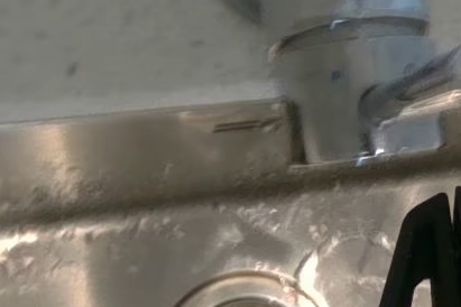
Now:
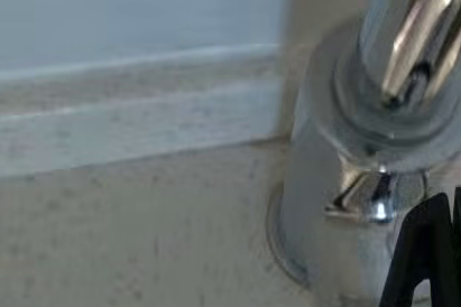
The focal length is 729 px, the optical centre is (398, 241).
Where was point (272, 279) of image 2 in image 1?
[207, 4]
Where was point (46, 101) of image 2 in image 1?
out of view
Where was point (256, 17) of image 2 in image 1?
out of view
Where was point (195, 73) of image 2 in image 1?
out of view
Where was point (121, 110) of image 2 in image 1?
out of view
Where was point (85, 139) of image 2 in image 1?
out of view
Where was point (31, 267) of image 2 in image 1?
out of view
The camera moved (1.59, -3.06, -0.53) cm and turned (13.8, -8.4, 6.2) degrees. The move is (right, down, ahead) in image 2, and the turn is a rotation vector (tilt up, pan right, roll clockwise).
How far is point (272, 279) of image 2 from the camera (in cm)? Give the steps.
Match in image 1: (207, 4)
Lens distortion: small
Corrected for the turn = (207, 4) rotated by (-13.8, 8.4, -6.2) degrees = (310, 206)
Parallax in y = 206 - 279 = -73 px
Pixels from centre = 206 - 241 = -35 px
Depth = (focal length * move down - pixels from centre * move ahead) / parallax = (729 * (-3.06) - (-35) * (-0.53)) / (-73) = (-2230.74 - 18.55) / (-73) = -2249.29 / (-73) = 30.8 cm
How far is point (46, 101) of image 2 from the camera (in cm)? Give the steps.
Match in image 1: out of view, so can't triangulate
Depth by eye ~ 25.8 cm
